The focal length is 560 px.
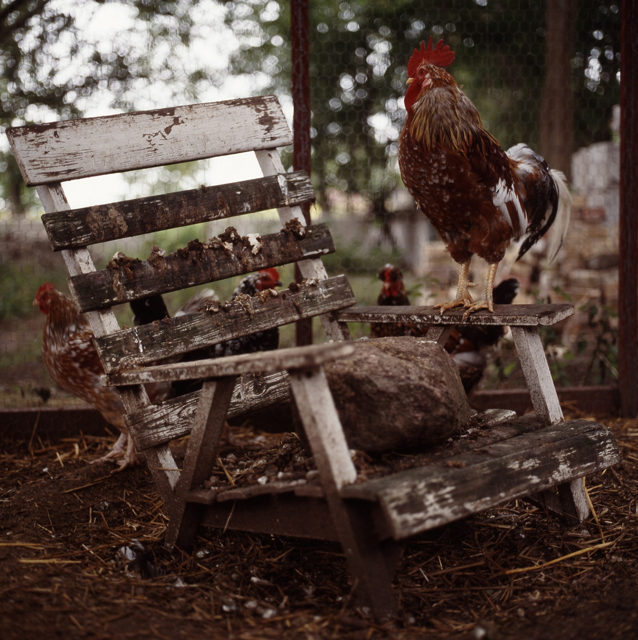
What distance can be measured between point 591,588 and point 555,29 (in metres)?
4.82

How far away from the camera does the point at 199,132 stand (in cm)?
234

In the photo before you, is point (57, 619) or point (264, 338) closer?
point (57, 619)

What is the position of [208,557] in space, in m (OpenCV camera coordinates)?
(-0.36, 0.79, 1.86)

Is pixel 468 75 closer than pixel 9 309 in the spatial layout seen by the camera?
Yes

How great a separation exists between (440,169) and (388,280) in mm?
1057

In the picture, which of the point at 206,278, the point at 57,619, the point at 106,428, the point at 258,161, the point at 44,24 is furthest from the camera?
the point at 44,24

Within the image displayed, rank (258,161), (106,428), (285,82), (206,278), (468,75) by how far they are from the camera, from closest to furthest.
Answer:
(206,278)
(258,161)
(106,428)
(468,75)
(285,82)

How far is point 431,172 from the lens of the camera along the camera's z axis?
7.63ft

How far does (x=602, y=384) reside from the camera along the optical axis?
373 cm

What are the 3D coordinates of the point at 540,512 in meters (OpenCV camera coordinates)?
(0.87, 0.76, 2.22)

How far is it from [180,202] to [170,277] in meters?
0.31

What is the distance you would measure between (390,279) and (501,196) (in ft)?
3.31

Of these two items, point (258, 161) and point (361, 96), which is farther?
point (361, 96)

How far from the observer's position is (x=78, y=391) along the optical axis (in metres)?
2.76

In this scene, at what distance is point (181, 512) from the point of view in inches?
71.3

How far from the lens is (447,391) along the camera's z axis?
171 centimetres

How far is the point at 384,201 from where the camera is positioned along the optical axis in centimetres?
508

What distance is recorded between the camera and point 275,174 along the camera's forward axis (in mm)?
2481

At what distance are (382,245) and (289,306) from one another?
15.7 ft

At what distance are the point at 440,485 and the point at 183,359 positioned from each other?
5.99 ft

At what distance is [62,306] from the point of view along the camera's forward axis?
280 cm

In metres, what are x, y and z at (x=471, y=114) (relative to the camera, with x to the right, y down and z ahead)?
(0.64, -0.86, 2.36)
